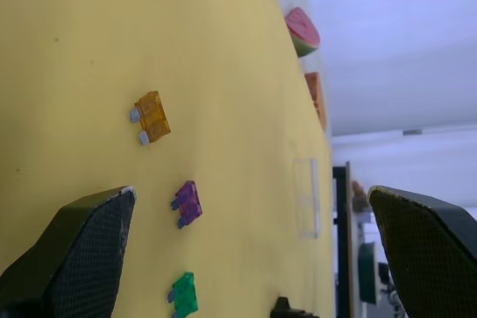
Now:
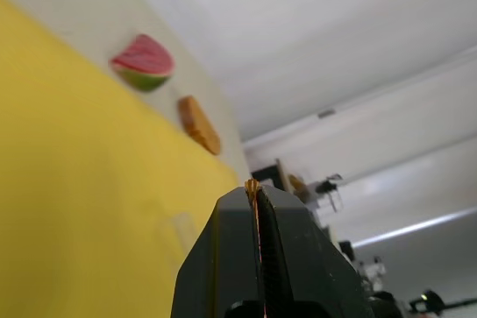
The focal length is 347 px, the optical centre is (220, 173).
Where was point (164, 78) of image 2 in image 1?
[312, 49]
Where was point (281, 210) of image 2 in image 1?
on the gripper
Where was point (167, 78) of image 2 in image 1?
[314, 50]
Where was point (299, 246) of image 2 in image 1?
on the gripper
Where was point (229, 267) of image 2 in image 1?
on the gripper
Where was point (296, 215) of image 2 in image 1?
on the gripper
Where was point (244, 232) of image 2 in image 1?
on the gripper
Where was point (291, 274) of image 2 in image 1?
on the gripper
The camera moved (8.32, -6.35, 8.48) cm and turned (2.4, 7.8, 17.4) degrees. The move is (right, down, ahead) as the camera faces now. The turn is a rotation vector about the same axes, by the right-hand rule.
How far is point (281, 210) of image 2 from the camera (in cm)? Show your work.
In image 1: it moves with the camera, so can't triangulate
Estimated depth ≈ 7.6 cm
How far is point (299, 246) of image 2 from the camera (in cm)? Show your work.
In image 1: it moves with the camera, so can't triangulate
Estimated depth ≈ 6.6 cm
